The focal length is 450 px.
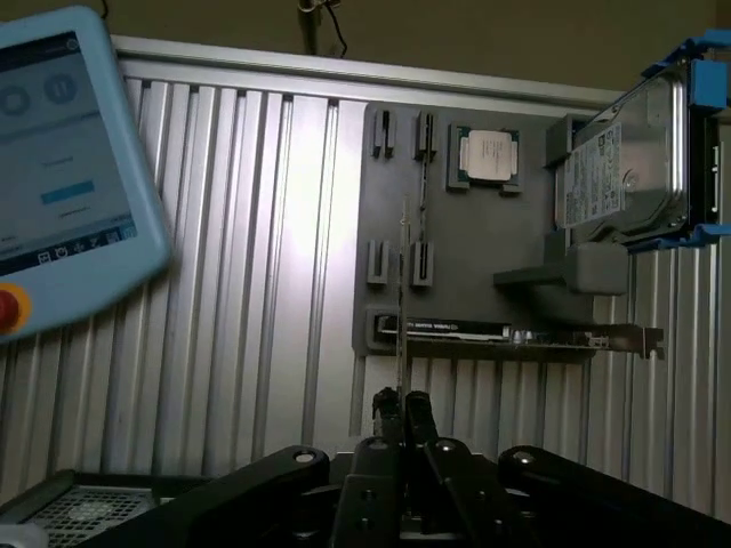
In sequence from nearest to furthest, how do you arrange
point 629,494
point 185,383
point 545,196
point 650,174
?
point 629,494 < point 650,174 < point 185,383 < point 545,196

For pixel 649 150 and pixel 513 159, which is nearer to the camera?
pixel 649 150

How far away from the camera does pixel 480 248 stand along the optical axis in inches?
14.90

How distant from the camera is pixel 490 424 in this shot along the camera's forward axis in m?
0.382

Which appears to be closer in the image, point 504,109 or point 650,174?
point 650,174

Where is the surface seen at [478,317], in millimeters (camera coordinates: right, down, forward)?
(94, 32, 372)

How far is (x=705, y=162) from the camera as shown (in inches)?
9.53

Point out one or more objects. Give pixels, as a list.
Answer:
- ram (402, 298)

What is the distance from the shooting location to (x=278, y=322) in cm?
37.2

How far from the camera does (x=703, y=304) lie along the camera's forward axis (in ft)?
1.325

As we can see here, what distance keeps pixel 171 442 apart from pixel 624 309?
40.1cm

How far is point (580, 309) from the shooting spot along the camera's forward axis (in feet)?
1.255

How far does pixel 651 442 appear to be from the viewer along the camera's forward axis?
38.9 cm

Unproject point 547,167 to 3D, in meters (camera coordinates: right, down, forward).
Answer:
(0.158, -0.097, 0.387)

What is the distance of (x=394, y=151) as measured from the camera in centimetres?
38.0

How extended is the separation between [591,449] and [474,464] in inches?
13.75

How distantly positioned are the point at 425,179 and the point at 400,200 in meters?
0.027

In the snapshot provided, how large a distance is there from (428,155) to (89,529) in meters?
0.355
